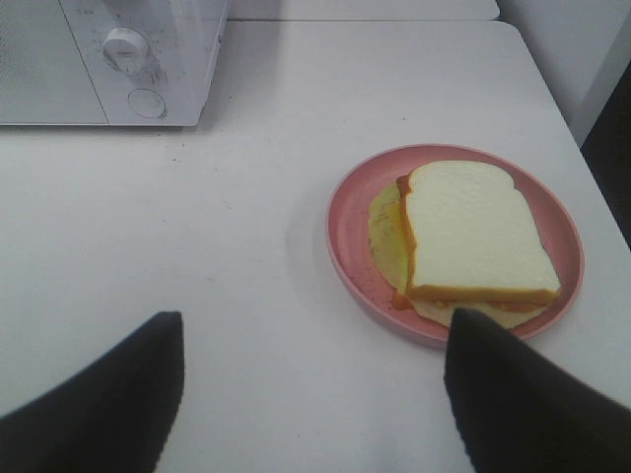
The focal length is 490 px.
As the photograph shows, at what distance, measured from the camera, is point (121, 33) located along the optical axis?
42.9cm

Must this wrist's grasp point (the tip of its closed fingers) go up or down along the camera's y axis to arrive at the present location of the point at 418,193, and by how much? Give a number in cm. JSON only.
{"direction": "up", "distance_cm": 5.0}

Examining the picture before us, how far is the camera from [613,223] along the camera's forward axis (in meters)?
0.451

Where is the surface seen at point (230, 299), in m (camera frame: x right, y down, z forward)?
(-0.068, 0.067, 0.398)

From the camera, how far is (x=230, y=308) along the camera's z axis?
0.392 meters

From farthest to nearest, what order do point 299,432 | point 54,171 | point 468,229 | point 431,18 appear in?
point 431,18 > point 54,171 > point 468,229 > point 299,432

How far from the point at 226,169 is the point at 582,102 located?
39.4 centimetres

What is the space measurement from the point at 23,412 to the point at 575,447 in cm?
8.0

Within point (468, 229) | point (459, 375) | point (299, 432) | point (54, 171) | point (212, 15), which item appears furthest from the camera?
point (212, 15)

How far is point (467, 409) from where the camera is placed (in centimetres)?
10.8

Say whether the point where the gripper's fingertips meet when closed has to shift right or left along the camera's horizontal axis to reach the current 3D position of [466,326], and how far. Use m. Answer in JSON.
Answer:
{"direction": "right", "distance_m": 0.033}

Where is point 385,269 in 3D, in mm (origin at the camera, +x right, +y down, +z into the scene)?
(55, 42, 389)

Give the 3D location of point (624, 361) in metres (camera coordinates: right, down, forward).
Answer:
(0.227, 0.106, 0.364)

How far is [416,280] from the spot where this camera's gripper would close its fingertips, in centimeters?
23.9

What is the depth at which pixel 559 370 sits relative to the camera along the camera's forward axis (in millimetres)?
87

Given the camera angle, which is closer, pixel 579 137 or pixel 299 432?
pixel 299 432

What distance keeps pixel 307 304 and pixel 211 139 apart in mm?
230

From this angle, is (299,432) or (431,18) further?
(431,18)

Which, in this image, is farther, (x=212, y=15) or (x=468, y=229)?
(x=212, y=15)

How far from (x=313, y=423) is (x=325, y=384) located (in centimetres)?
2.8

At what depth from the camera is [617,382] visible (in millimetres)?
354

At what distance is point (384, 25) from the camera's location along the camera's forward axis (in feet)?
2.255

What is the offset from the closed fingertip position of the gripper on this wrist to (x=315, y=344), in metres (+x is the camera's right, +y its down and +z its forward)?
(0.001, 0.065, 0.252)

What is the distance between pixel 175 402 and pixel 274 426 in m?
0.240

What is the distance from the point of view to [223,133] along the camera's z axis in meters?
0.536

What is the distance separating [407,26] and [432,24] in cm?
3.5

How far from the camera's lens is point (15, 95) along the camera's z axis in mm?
493
